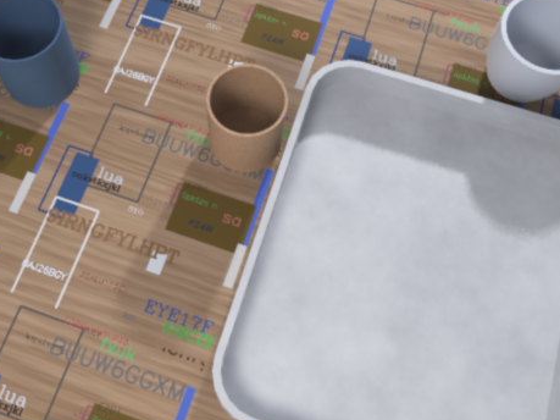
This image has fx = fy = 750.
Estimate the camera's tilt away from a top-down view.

19 degrees

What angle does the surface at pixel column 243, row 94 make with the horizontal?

90 degrees

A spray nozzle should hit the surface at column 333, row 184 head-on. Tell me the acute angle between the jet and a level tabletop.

90 degrees

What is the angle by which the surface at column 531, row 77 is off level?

89 degrees

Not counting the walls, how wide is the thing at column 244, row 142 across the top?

0.071 m

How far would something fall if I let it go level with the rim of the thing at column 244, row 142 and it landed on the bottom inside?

0.086 m

